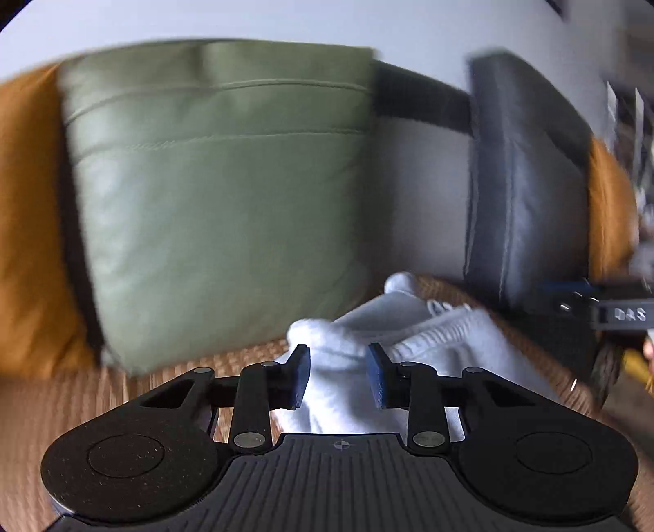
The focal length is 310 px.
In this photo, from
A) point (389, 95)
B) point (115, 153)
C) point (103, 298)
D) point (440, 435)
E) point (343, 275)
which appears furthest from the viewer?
point (389, 95)

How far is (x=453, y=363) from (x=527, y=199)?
0.419m

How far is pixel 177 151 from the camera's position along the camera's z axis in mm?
253

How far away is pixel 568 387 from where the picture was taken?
338 mm

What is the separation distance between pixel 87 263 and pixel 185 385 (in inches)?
12.86

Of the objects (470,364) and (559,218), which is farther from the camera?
(559,218)

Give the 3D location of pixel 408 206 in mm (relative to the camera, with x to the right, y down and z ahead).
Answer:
(138, -137, 582)

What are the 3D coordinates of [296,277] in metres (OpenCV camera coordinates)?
(-0.049, 0.002, 0.361)

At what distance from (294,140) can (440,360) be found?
0.267 m

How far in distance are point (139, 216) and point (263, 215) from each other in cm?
13.4

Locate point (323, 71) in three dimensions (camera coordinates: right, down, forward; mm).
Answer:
(-18, -247, 309)

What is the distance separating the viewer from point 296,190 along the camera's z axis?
327 millimetres

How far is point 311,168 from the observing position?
32.9 cm

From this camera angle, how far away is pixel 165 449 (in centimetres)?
5.1

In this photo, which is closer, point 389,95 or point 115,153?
point 115,153

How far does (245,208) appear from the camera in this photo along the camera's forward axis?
11.94 inches

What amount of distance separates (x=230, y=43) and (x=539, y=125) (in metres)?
0.581

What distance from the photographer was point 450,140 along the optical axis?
575mm

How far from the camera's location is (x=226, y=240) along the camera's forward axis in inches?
11.93

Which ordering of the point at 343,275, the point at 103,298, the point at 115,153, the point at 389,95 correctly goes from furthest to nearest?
the point at 389,95 → the point at 343,275 → the point at 103,298 → the point at 115,153

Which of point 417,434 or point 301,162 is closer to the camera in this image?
point 417,434

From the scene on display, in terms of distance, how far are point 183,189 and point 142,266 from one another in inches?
3.56

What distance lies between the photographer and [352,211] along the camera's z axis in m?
0.385
